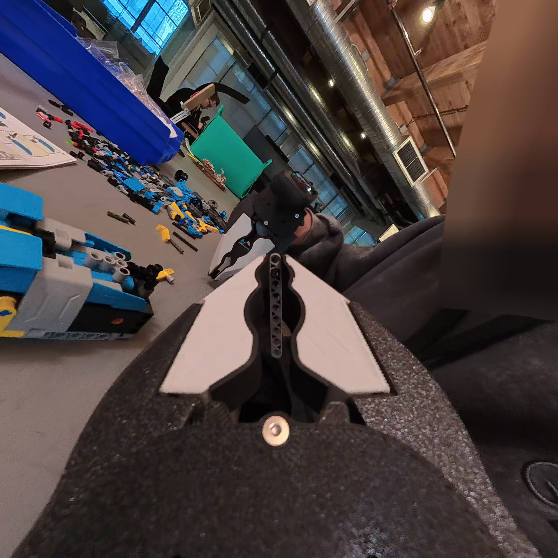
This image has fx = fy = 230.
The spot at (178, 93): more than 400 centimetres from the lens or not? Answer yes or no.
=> no
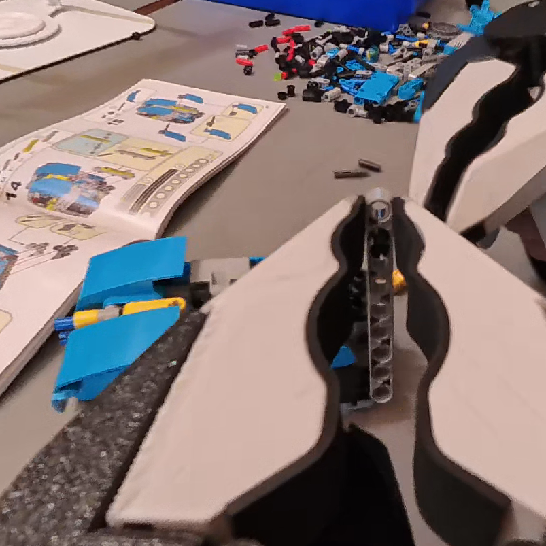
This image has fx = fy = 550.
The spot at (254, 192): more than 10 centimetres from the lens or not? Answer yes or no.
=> yes
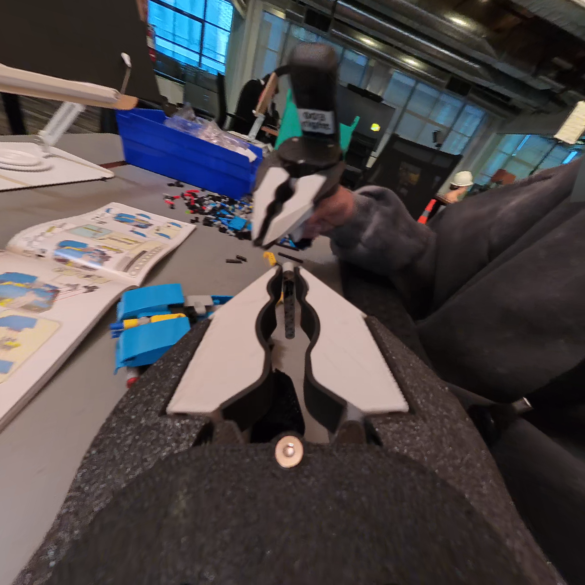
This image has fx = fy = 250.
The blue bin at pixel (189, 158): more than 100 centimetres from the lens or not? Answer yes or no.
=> no
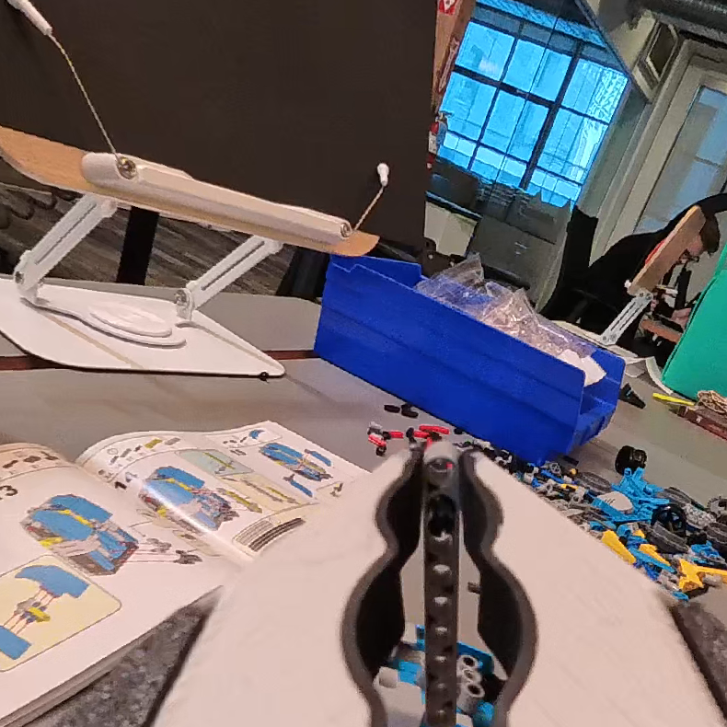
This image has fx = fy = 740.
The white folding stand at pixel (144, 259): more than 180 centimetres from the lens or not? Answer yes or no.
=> yes
